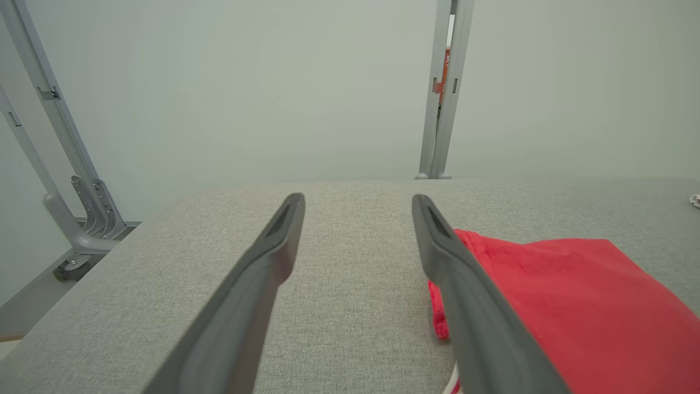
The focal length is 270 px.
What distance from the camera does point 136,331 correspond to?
224 mm

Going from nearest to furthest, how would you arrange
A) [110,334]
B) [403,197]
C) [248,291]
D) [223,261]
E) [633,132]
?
[248,291] → [110,334] → [223,261] → [403,197] → [633,132]

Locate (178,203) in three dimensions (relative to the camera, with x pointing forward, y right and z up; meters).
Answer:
(0.433, -0.281, -0.026)

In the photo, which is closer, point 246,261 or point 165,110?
point 246,261

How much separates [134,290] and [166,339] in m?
0.085

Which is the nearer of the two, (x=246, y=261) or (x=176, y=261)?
(x=246, y=261)

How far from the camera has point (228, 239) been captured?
32.7cm

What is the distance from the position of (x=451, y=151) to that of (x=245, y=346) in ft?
2.526

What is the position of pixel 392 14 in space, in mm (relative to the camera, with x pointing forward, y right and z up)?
(593, 98, 391)

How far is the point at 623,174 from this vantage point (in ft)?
2.542

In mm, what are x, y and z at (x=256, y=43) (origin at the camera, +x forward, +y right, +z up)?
(622, -218, 341)

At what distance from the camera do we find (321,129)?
72.0 cm

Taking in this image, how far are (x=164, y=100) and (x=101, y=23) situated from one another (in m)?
0.211

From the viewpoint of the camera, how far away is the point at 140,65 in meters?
0.641

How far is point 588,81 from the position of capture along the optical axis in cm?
65.1

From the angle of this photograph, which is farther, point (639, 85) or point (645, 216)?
point (639, 85)

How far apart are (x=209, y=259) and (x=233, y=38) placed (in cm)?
54.8

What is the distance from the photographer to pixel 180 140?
2.414 feet

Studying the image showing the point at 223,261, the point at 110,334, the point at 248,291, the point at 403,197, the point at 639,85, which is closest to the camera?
the point at 248,291

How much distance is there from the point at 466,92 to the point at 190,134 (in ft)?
2.441

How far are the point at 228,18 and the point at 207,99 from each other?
20.0 cm

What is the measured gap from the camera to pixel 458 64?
25.26 inches

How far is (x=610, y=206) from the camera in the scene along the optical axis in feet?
1.234
